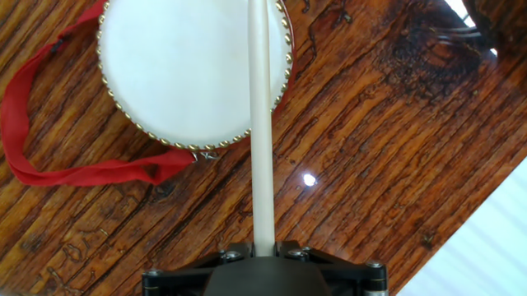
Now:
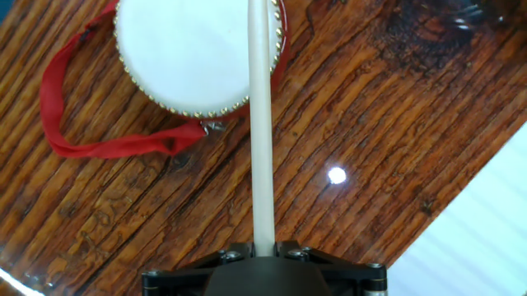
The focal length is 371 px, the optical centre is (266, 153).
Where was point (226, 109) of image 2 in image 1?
[226, 142]
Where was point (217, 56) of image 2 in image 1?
[218, 81]
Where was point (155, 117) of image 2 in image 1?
[136, 140]
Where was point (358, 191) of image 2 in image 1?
[358, 224]
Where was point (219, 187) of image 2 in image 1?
[207, 218]
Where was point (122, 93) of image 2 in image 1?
[98, 112]
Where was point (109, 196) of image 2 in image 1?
[82, 228]
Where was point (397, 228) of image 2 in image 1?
[397, 262]
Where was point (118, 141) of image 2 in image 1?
[93, 168]
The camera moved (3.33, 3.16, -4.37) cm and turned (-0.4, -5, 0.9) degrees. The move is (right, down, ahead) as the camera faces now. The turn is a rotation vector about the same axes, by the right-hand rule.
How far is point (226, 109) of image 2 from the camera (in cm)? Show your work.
Match in image 1: (226, 142)
Lens distortion: small
With the camera's turn undone = (226, 142) rotated by (0.4, 5, -0.9) degrees = (258, 140)
Disparity in x = 258 - 226 = 32 px
Pixels from centre = 258 - 266 = -8 px
Depth = (focal length * move right - pixels from centre * move ahead) / disparity = (371 * 3.33 - (-8) * (-4.37)) / 32 = (1235.43 - 34.96) / 32 = 1200.47 / 32 = 37.5 cm
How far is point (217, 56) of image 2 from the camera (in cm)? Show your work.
Match in image 1: (218, 81)
Lens distortion: small
With the camera's turn undone = (218, 81) rotated by (0.4, 5, -0.9) degrees = (249, 79)
Disparity in x = 249 - 217 = 32 px
Pixels from centre = 249 - 266 = -17 px
Depth = (focal length * move right - pixels from centre * move ahead) / disparity = (371 * 3.33 - (-17) * (-4.37)) / 32 = (1235.43 - 74.29) / 32 = 1161.14 / 32 = 36.3 cm
